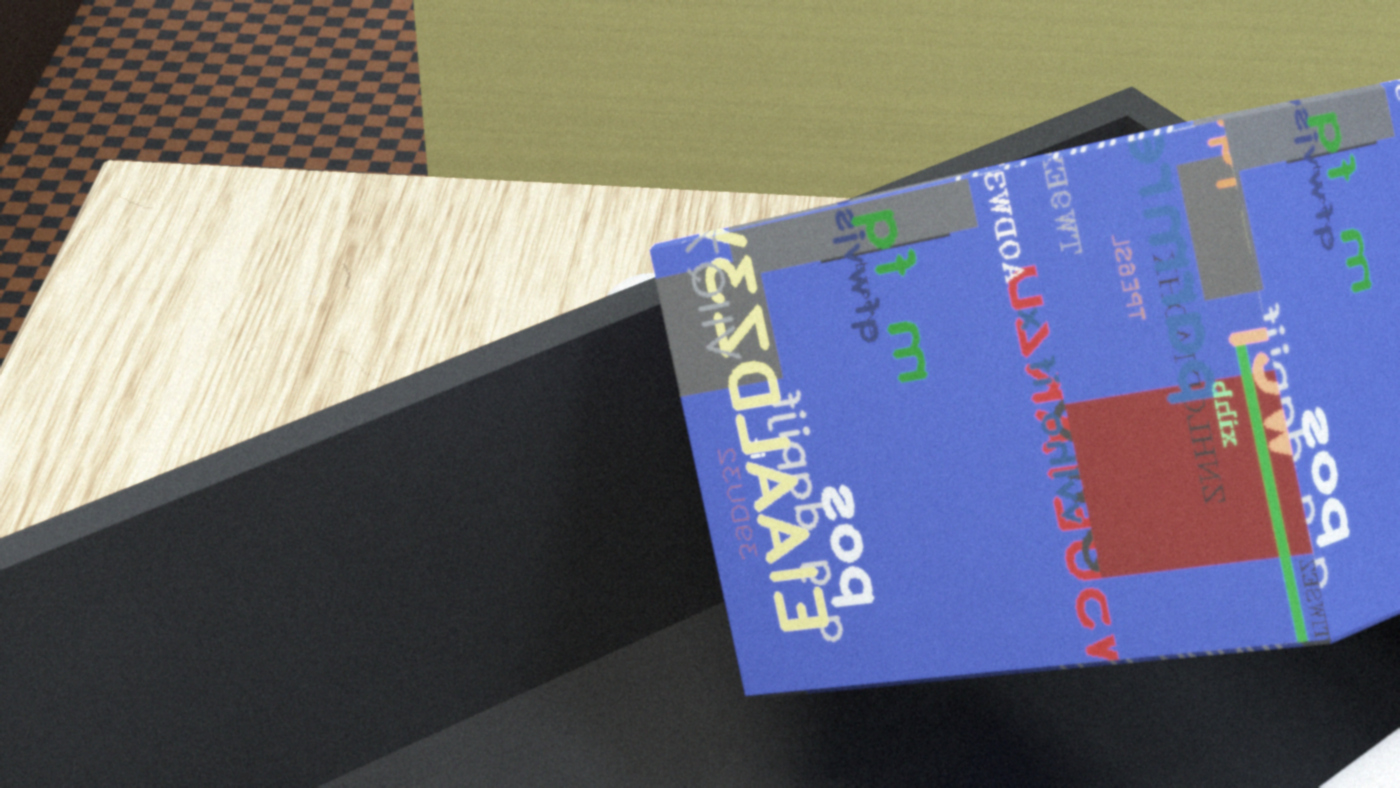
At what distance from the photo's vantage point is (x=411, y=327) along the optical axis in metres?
0.689

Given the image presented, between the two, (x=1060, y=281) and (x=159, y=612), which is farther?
(x=159, y=612)

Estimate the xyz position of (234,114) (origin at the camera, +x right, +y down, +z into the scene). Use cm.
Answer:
(-35.3, -21.2, 249.9)

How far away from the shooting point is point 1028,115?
3.659 ft

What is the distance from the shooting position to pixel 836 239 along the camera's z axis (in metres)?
0.510

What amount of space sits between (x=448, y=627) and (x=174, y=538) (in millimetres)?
64

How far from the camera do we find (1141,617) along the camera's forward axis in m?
0.484

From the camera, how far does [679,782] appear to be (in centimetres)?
57.2

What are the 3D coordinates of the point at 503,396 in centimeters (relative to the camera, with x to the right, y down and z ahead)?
(-3.3, 0.0, 55.2)

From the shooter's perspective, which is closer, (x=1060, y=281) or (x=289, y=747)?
(x=1060, y=281)

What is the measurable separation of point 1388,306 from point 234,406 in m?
0.267

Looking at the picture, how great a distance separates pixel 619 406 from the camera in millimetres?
569

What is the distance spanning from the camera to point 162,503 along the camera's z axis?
1.710 ft

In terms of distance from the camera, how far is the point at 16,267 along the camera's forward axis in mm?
2339

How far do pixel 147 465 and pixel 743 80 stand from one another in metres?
0.500

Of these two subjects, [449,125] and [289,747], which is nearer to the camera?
[289,747]

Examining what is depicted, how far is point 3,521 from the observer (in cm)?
63.9

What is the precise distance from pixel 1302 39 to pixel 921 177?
52.3cm

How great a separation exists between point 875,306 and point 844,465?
0.088 feet

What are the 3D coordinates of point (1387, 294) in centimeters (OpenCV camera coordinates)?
(10.1, -1.5, 48.7)

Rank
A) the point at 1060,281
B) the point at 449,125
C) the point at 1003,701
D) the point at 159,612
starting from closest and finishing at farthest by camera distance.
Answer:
1. the point at 1060,281
2. the point at 159,612
3. the point at 1003,701
4. the point at 449,125

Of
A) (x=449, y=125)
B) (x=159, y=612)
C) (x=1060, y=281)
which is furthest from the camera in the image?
(x=449, y=125)

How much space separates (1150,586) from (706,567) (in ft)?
0.450
